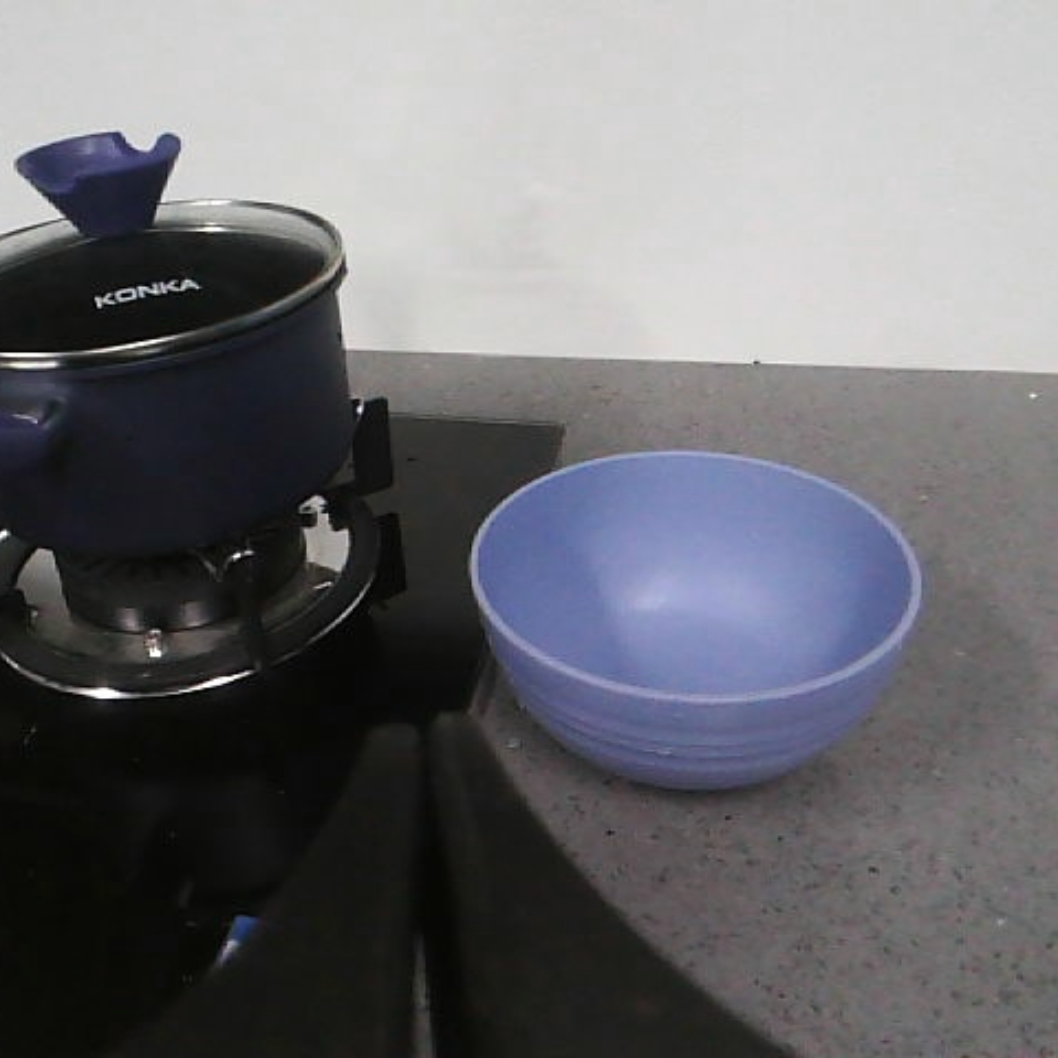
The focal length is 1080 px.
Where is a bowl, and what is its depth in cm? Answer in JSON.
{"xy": [697, 616], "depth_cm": 43.6}
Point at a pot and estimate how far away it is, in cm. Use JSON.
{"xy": [139, 362], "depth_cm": 36.6}
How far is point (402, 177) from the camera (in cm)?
66.1
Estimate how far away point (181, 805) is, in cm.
38.5
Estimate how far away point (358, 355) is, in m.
0.72
